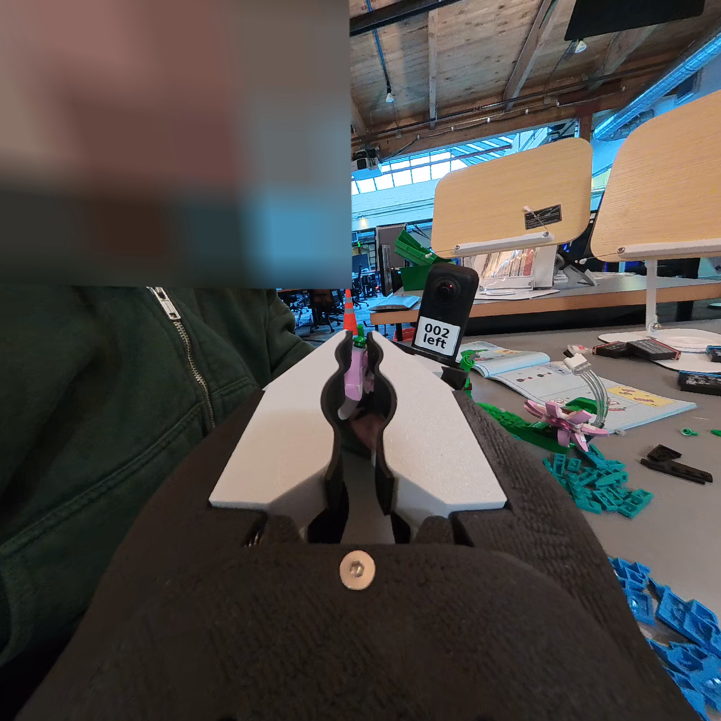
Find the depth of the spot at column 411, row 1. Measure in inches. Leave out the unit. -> 105.3
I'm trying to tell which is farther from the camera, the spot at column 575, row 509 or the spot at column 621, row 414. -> spot at column 621, row 414
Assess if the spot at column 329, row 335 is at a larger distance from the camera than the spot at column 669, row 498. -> yep
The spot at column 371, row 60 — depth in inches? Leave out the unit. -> 151.7
